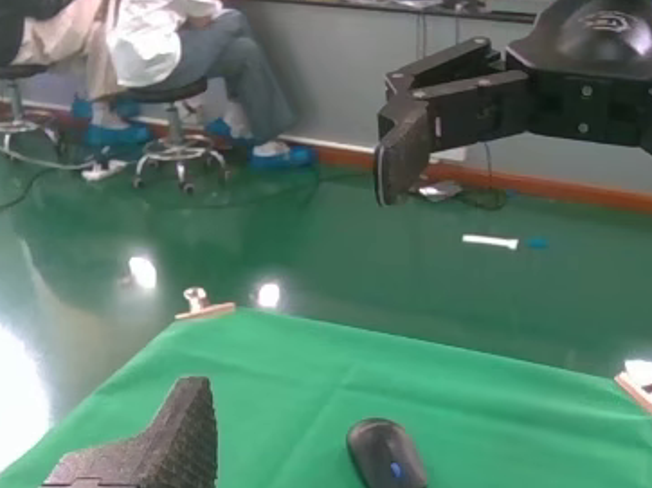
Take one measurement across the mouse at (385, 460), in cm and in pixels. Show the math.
Physical span ≈ 5.8 cm
Edges: (359, 474), (415, 446)
Apparent span = √((415 - 359)² + (474 - 446)²) = 63 px
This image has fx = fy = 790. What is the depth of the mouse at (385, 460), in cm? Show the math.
Depth = focal length × physical span / apparent span = 790 × 5.8 / 63 = 72.7 cm
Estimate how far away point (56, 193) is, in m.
2.81
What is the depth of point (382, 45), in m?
3.06
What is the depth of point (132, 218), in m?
2.69
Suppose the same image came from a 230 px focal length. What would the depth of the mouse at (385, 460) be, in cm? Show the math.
Depth = focal length × physical span / apparent span = 230 × 5.8 / 63 = 21.2 cm
